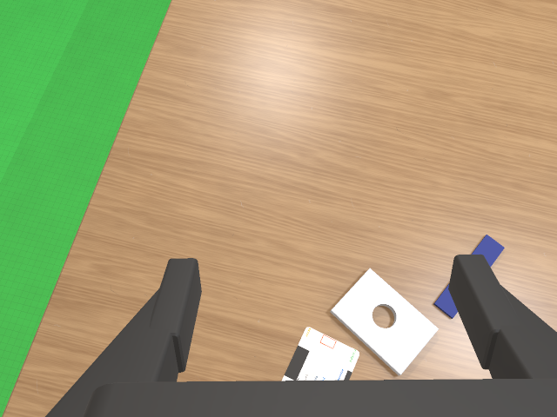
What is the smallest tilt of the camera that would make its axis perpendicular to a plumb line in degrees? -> 68
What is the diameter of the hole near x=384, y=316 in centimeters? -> 2
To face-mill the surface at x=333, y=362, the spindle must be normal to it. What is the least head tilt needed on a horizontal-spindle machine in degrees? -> 90
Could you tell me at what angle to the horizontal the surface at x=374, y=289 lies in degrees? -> 0
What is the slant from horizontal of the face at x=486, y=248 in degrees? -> 0
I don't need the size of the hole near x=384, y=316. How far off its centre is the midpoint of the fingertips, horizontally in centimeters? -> 11
